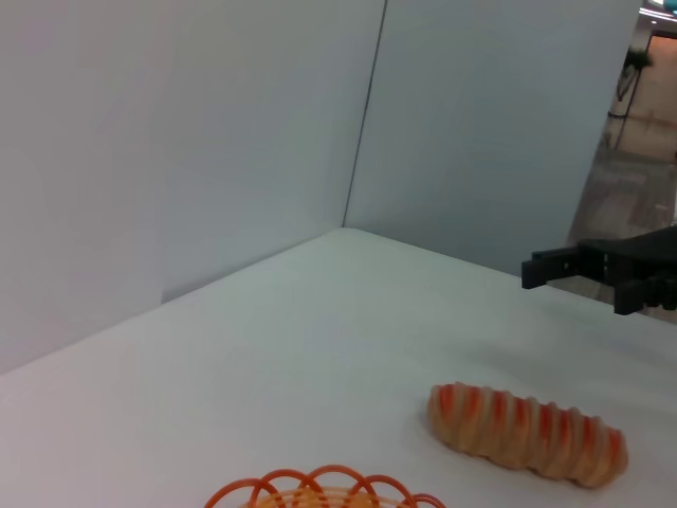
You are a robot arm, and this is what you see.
> In this picture, how far from the camera is the bread? A rough figure will do. Don't use digits.
forty-four centimetres
